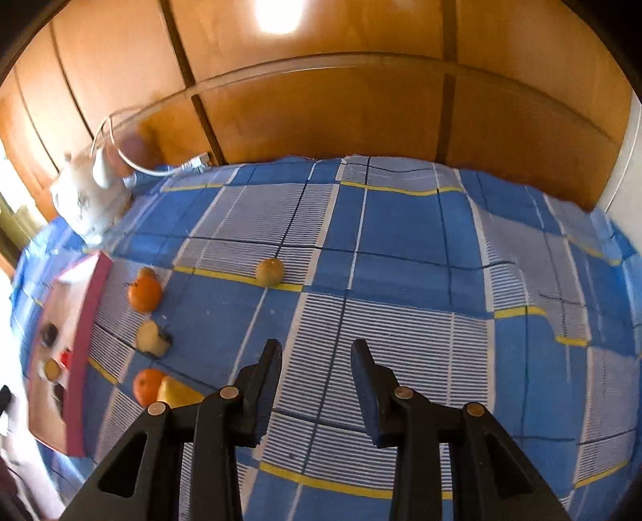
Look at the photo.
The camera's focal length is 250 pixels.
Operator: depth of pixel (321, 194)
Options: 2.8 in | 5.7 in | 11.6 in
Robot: 11.6 in
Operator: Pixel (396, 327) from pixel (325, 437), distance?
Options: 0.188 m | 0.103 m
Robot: 0.103 m
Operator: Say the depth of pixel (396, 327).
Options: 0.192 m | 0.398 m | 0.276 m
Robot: 0.192 m
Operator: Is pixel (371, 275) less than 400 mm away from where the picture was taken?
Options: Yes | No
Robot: Yes
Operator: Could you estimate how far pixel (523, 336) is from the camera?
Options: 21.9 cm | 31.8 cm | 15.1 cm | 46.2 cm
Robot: 15.1 cm
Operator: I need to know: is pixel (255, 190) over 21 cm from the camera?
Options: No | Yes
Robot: Yes
